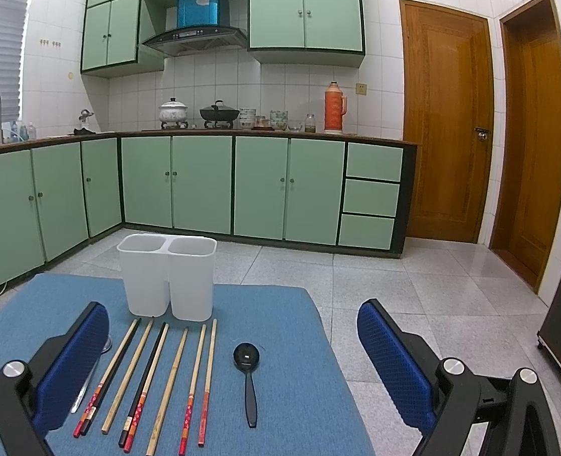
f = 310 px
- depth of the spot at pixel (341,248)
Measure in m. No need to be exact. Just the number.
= 2.11
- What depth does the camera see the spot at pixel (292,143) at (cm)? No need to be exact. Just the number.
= 194
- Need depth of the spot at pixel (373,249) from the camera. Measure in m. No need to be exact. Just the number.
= 2.08
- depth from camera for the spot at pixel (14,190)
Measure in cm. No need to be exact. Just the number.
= 118
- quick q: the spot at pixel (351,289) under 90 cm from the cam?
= no
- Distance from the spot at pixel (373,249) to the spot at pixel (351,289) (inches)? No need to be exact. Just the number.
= 21
